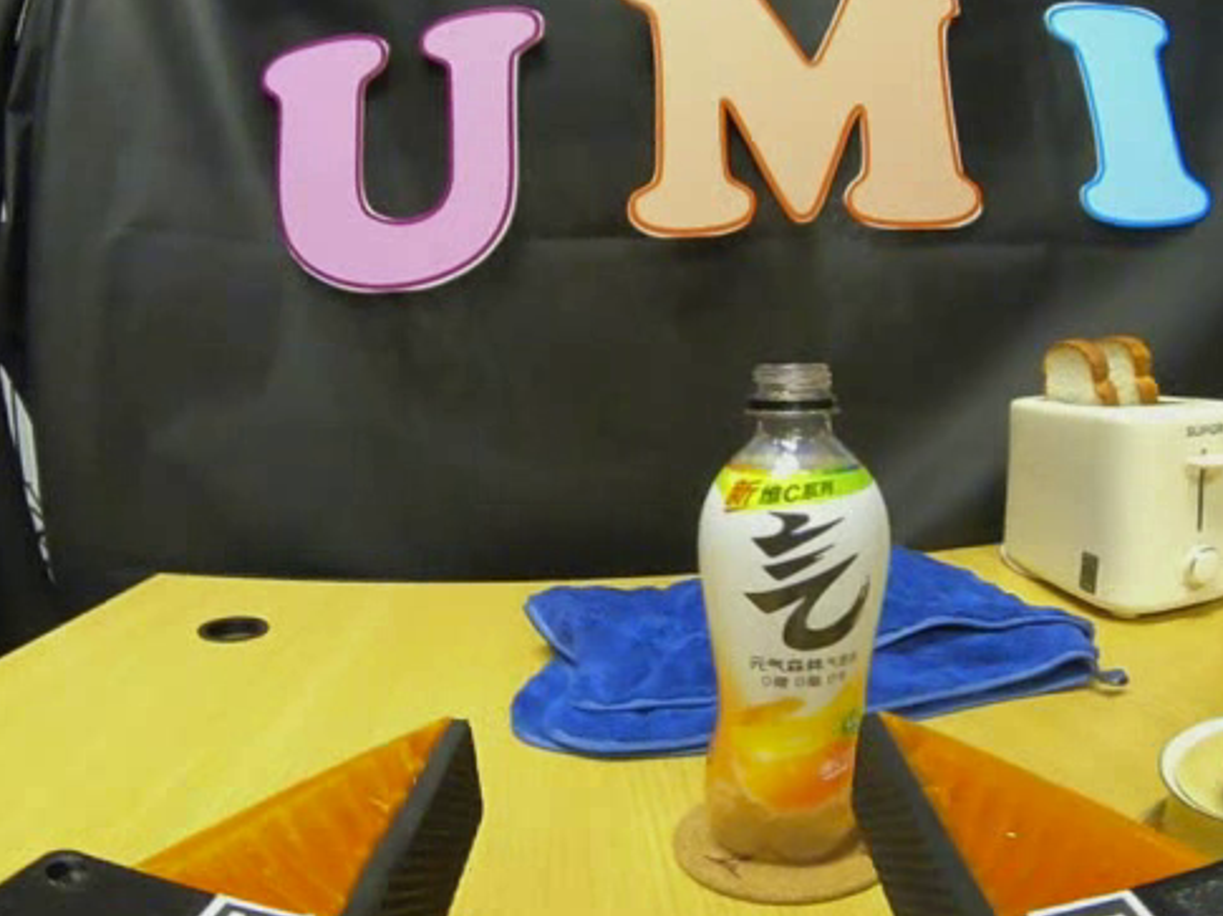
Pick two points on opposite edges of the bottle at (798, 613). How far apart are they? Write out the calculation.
Real span ≈ 5.5 cm
Edge pixels: (707, 613), (878, 613)
Apparent span = 878 − 707 = 171 px
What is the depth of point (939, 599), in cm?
46.2
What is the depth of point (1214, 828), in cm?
16.5
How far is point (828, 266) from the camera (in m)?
0.73
